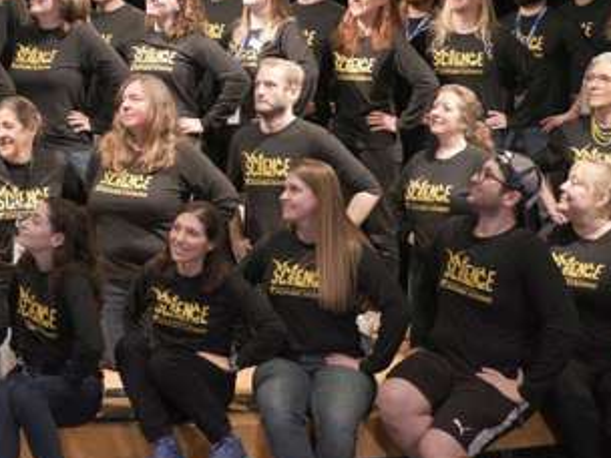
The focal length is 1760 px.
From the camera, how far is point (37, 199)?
597 centimetres

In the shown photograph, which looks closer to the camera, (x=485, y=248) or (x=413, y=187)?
(x=485, y=248)

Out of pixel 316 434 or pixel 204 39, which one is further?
pixel 204 39

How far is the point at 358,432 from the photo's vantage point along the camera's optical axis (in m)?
5.32

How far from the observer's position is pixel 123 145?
596 centimetres

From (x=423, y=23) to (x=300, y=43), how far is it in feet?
2.26

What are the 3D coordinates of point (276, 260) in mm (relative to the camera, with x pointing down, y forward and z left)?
(96, 5439, 90)

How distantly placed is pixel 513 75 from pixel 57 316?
2.59 metres

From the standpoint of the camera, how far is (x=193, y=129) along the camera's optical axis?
6550 mm

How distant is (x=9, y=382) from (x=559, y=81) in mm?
3084

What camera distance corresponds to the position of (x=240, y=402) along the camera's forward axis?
573 centimetres

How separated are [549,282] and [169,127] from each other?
1.49m

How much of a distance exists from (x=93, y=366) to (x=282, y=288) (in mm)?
635

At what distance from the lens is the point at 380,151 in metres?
6.87

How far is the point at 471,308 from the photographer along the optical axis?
210 inches

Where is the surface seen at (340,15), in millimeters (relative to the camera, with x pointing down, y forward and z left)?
(-860, 7078, -141)

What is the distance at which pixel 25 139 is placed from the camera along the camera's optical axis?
5923 millimetres

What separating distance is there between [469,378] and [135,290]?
104cm

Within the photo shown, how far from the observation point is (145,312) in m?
5.50

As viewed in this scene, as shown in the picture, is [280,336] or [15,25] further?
[15,25]

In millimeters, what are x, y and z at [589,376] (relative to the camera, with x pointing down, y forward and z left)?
(445, 5420, -855)
